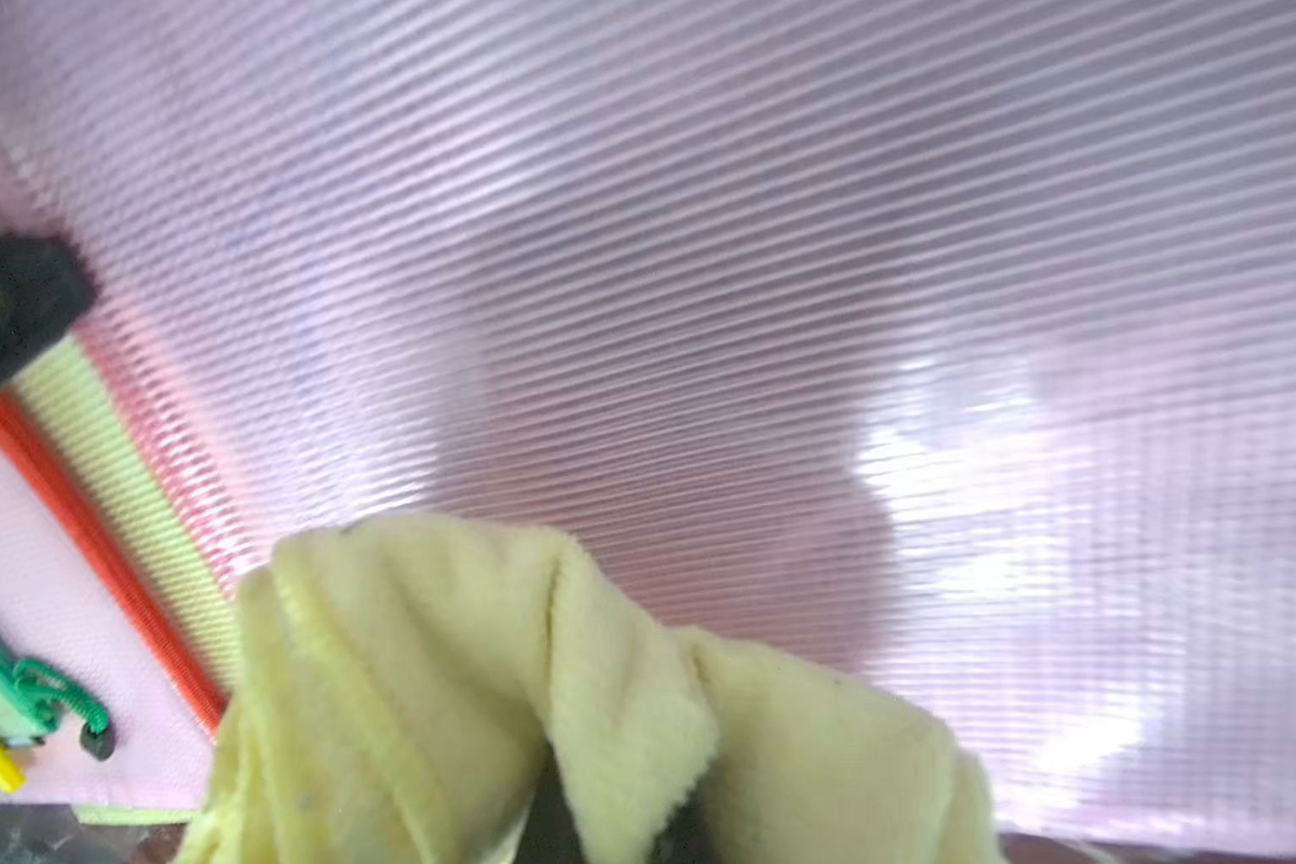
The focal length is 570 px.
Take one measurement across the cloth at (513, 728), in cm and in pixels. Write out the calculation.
Physical size: about 11.2 cm
Edge pixels: (219, 728), (946, 728)
Size in pixels = 946 - 219 = 727 px
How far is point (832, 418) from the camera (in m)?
0.106
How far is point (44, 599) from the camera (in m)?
0.197
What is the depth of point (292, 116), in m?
0.106
